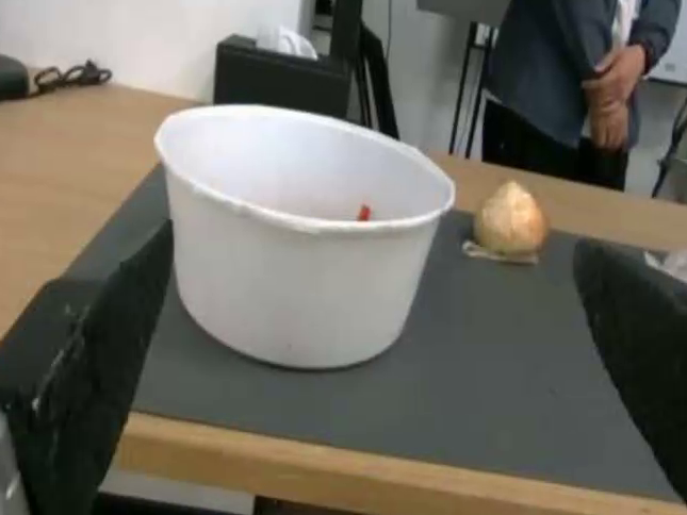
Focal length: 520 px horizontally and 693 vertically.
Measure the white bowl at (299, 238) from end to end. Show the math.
True span ≈ 18.0 cm
Edges: (166, 185), (418, 286)
Span in the image = √((418 − 166)² + (286 − 185)²) = 271 px
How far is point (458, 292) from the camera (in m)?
0.493
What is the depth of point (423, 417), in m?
0.344
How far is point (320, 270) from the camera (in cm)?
31.8
